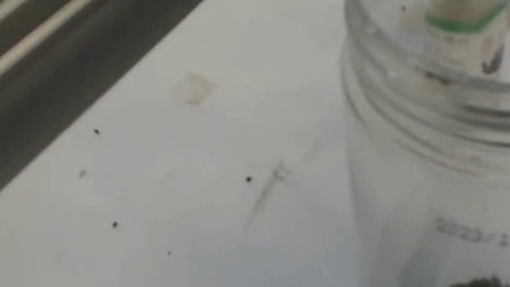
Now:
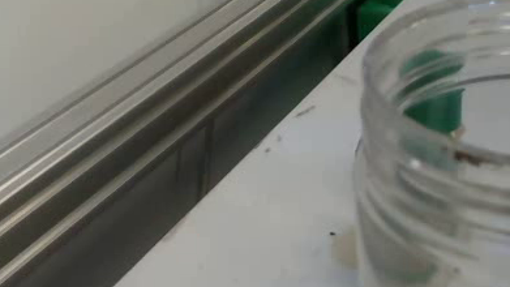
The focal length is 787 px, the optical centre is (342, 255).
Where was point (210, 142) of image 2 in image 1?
out of view
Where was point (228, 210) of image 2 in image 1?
out of view
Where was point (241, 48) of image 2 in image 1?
out of view
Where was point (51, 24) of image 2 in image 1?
out of view
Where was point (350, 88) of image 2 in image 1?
out of view
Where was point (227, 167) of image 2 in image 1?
out of view
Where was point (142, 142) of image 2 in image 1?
out of view
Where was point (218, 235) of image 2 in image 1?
out of view
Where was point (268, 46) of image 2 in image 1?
out of view
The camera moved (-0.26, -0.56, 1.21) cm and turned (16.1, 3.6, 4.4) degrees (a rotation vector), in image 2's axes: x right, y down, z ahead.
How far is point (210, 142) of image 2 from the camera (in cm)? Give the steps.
In image 1: out of view, so can't triangulate
Estimated depth ≈ 81.0 cm
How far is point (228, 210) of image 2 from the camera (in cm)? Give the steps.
In image 1: out of view, so can't triangulate
Estimated depth ≈ 46.8 cm
